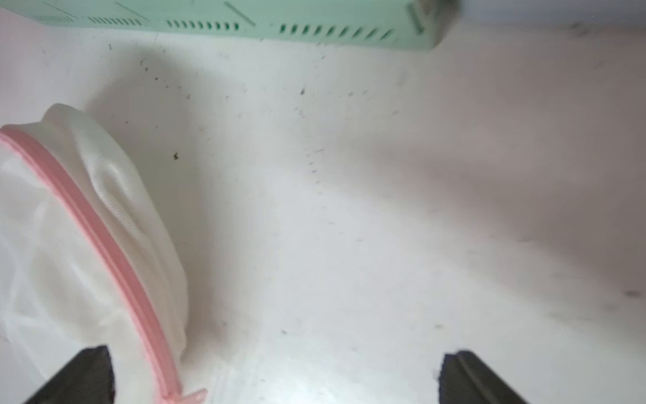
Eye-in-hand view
- the spot at pixel (x=221, y=74) range from camera: 20 centimeters
- larger camera distance the spot at pixel (x=239, y=126) or the spot at pixel (x=519, y=214): The spot at pixel (x=239, y=126)
- 3D dist the spot at pixel (x=265, y=315) to the spot at pixel (x=434, y=186): 10 centimeters
- depth of the spot at pixel (x=609, y=321): 14 centimeters
- closer to camera (the spot at pixel (x=434, y=186) vs the spot at pixel (x=265, y=315)): The spot at pixel (x=434, y=186)
- lens-to-spot at pixel (x=271, y=146) distance: 19 centimeters
- distance between the spot at pixel (x=519, y=214) and the spot at pixel (x=271, y=146): 11 centimeters
- Euclidean the spot at pixel (x=239, y=126)–the spot at pixel (x=609, y=321): 17 centimeters
